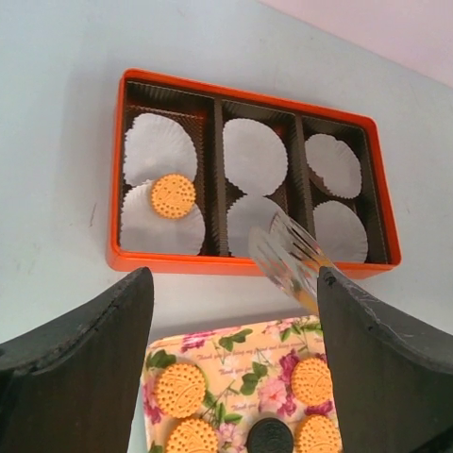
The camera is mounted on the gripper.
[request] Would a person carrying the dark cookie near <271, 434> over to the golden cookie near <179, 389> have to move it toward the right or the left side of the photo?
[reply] left
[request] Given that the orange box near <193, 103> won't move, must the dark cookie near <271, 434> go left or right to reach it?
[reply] left
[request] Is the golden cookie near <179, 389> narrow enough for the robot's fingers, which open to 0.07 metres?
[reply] yes
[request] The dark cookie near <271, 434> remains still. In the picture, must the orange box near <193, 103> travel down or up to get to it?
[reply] down
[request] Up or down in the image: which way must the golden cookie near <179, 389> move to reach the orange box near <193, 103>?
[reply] up
